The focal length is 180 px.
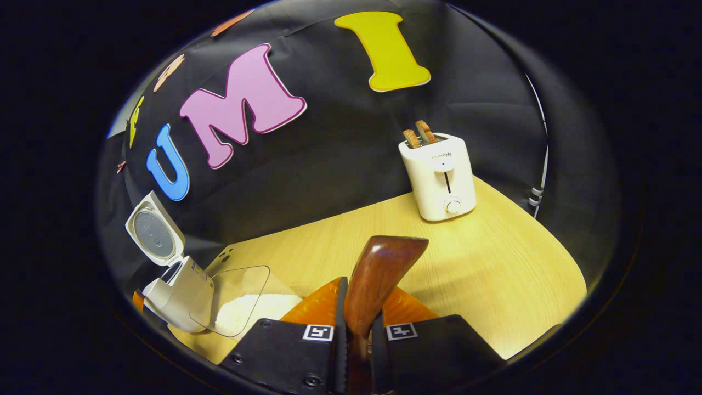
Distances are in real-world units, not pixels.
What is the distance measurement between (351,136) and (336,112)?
0.250 ft

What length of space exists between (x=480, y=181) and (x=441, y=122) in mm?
205

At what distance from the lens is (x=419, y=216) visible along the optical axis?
38.6cm

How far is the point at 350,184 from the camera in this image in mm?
494

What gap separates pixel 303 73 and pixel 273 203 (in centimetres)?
43.4

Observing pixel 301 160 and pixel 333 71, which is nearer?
pixel 333 71

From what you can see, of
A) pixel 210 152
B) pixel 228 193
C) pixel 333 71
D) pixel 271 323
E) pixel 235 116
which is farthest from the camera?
pixel 228 193

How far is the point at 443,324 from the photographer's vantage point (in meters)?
0.059

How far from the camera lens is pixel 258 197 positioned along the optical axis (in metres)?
0.510

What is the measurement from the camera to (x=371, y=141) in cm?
41.1

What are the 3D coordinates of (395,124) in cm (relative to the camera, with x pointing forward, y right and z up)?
(38.1, 10.2, 21.6)

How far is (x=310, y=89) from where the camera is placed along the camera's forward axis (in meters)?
0.316

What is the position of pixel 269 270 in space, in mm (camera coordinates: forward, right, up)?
(425, -232, -209)

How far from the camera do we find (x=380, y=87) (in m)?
0.316

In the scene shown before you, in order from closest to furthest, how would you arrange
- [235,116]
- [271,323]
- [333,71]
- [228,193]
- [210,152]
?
[271,323] < [333,71] < [235,116] < [210,152] < [228,193]

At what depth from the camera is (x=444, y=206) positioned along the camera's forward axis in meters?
0.303

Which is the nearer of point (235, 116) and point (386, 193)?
point (235, 116)

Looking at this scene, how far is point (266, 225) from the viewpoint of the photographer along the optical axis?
60.4cm

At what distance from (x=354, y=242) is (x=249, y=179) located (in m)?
0.364

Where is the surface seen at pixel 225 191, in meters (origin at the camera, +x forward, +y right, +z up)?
(0.480, -0.422, 0.045)

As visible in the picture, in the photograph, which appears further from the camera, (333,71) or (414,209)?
(414,209)

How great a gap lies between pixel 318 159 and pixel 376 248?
1.330ft

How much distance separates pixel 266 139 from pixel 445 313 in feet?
1.744
